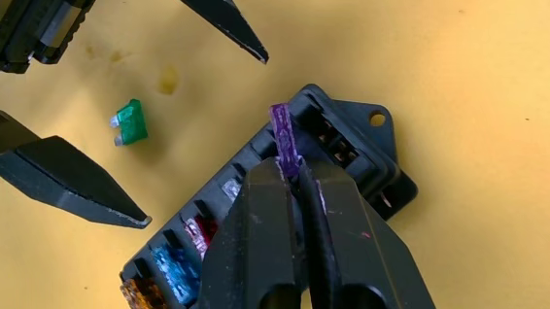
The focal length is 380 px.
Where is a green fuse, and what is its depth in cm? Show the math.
Pixel: (127, 121)
Edges: (124, 106), (133, 143)
Size in pixels = √((133 - 124)² + (143 - 106)²) = 38 px
True size ≈ 1.8 cm
Distance from the camera = focal length · true size / size in pixels = 380 · 1.8 / 38 = 18.0 cm
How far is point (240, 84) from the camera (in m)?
0.16
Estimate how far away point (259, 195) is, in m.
0.07
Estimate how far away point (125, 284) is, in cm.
12.4
